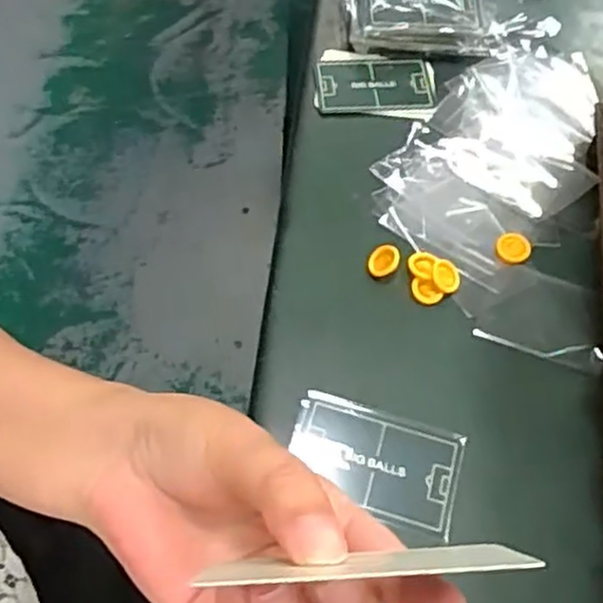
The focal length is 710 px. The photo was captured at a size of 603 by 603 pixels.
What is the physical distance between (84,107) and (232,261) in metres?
0.53

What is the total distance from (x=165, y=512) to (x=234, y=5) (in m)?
1.72

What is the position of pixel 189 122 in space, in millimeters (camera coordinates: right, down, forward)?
(-241, -385, 1523)

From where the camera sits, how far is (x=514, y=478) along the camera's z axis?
14.75 inches

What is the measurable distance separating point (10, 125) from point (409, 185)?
1.30m

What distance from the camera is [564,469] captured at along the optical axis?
377 mm

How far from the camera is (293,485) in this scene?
206 mm

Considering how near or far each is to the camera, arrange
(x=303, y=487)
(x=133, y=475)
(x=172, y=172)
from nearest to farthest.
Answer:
(x=303, y=487) → (x=133, y=475) → (x=172, y=172)

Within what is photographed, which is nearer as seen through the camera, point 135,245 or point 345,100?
point 345,100

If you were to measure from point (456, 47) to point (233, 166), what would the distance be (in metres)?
0.97

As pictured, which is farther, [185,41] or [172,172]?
[185,41]

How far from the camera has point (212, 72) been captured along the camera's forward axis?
1.61 m

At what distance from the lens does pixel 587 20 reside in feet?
1.90

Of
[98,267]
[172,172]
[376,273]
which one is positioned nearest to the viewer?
[376,273]

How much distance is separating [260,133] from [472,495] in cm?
122.9

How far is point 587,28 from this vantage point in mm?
573

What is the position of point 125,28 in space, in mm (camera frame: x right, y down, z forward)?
(-419, -653, 1683)

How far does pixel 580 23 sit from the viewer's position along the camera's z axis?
0.57 m

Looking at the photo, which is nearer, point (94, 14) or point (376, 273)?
point (376, 273)

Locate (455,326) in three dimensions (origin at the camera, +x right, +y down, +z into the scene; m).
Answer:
(0.091, 0.015, 0.422)

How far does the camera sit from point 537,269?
1.454 feet

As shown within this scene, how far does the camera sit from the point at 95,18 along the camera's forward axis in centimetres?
169.1

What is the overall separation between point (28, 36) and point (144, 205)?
64.2cm
